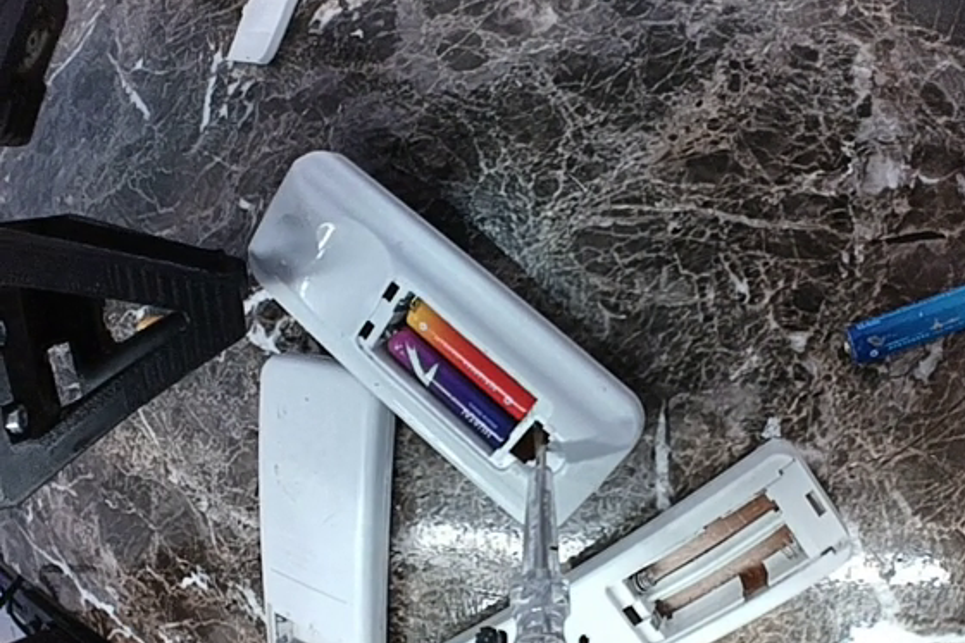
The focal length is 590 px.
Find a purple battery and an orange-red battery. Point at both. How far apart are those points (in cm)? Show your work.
Purple battery: at (419, 359), depth ≈ 16.1 cm
Orange-red battery: at (507, 393), depth ≈ 15.5 cm
Offset in the image plane ≈ 2.6 cm
Depth offset = 16.1 - 15.5 = 0.6 cm
Straight-line distance = sqrt(offset in the image plane^2 + depth offset^2) = sqrt(2.6^2 + 0.6^2) = 2.7 cm
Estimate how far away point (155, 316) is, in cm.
24.0
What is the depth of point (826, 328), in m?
0.142
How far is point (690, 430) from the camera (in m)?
0.159
